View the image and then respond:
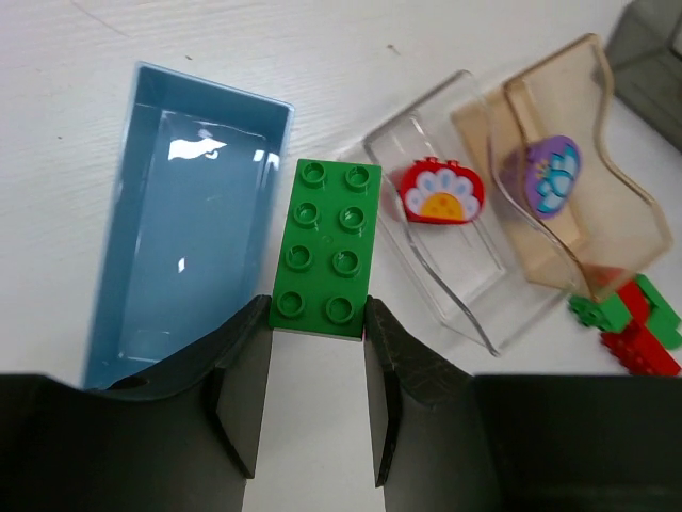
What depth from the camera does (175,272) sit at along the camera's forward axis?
265mm

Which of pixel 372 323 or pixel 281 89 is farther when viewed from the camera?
pixel 281 89

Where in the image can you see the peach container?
(581,256)

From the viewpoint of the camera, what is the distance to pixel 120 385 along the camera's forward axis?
0.072m

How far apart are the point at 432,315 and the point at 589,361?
0.166m

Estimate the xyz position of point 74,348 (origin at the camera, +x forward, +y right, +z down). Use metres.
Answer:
(0.255, -0.159, 0.054)

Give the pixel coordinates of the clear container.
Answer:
[448, 268]

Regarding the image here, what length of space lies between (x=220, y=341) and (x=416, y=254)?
232mm

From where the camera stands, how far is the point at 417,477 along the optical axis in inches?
2.43

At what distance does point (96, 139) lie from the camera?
249 mm

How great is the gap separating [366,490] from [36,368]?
0.243 metres

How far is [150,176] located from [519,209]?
24.0 centimetres

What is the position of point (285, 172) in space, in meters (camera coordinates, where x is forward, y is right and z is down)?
(0.282, -0.032, -0.059)

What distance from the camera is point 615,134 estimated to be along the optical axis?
35.5 centimetres

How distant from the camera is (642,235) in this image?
308 millimetres

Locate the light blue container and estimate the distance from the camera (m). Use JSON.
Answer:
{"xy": [180, 245], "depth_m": 0.264}

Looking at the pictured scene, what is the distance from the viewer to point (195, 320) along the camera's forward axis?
0.271m

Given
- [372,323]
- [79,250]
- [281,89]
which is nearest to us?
[372,323]

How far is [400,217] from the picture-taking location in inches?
11.74

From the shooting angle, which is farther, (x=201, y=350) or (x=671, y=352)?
(x=671, y=352)

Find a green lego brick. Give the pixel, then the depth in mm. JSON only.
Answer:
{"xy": [324, 249], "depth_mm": 144}
